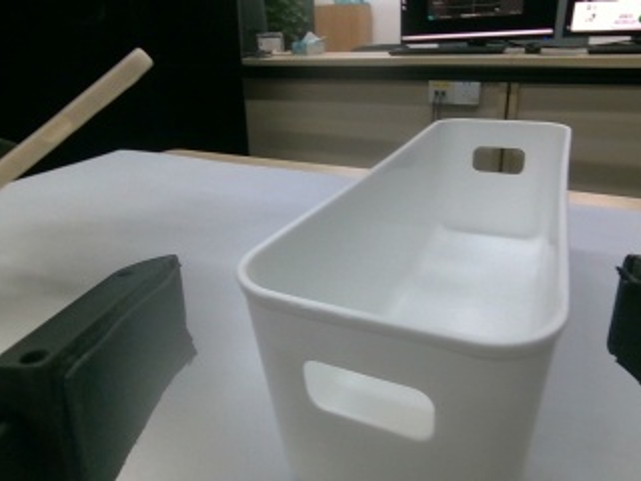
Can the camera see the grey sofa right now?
no

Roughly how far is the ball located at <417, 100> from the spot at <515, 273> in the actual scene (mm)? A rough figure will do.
can't see any ball

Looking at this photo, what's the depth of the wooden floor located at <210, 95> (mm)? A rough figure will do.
not in frame

